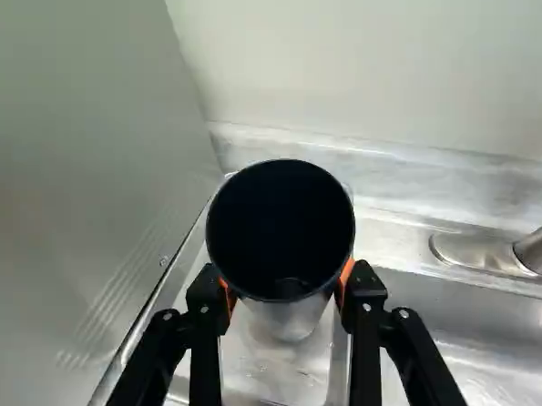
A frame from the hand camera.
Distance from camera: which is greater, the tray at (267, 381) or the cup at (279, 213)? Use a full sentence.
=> Of the tray at (267, 381) and the cup at (279, 213), the more remote from the camera is the tray.
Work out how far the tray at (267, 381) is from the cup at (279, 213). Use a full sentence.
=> The segment joining the tray at (267, 381) and the cup at (279, 213) has a length of 18.7 centimeters.
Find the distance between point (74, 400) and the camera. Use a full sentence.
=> In camera coordinates, point (74, 400) has a depth of 18.3 centimeters.
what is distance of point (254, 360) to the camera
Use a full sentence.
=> Measured from the camera, point (254, 360) is 23.5 centimeters away.
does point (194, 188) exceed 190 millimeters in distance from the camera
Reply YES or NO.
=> YES
